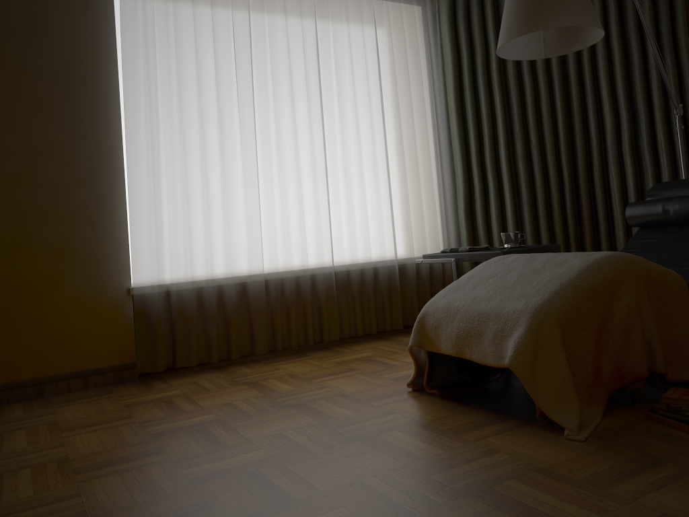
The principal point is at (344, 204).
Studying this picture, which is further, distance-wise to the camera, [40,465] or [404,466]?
[40,465]

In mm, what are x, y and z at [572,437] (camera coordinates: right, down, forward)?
(661, 674, 1721)

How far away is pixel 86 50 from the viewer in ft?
10.1

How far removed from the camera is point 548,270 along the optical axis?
6.96 feet

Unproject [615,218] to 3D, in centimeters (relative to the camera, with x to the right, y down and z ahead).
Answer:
(175, 9, 383)

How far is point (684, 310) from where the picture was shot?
218cm

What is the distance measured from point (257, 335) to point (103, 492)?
5.48 ft

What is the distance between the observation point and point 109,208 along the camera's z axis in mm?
3075

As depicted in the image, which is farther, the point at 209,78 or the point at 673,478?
the point at 209,78

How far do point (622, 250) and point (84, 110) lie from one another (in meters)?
2.81

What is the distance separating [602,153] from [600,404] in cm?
238

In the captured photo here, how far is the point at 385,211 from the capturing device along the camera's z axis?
381 centimetres

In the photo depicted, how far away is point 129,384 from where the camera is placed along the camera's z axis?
2990 mm

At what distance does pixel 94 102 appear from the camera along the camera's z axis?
3.09 m

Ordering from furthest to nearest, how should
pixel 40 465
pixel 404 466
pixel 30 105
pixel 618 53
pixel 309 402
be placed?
pixel 618 53, pixel 30 105, pixel 309 402, pixel 40 465, pixel 404 466

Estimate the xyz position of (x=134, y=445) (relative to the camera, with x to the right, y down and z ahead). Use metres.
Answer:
(-0.71, 0.81, 2.01)

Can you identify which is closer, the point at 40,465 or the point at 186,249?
the point at 40,465

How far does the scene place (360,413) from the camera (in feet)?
7.08

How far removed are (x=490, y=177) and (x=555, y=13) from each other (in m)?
1.66

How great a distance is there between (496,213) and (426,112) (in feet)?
2.74

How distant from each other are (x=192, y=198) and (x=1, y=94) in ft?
3.38

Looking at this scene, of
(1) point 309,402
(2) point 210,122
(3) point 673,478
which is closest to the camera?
(3) point 673,478

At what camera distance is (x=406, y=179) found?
389cm
